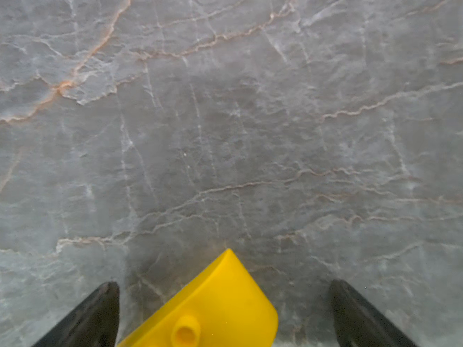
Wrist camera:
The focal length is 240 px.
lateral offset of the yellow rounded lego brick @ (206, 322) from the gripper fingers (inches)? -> 0.3 inches left
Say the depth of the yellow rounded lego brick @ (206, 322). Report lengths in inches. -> 3.3 inches
